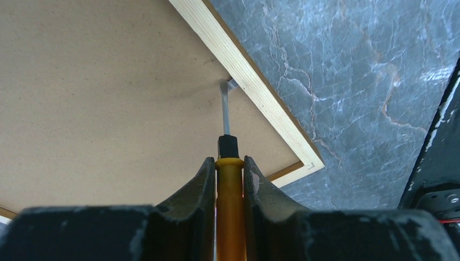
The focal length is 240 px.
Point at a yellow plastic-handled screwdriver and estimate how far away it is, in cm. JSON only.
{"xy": [230, 232], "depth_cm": 10.6}
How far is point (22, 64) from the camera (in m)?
0.16
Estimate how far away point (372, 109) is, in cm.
20.8
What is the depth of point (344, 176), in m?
0.27
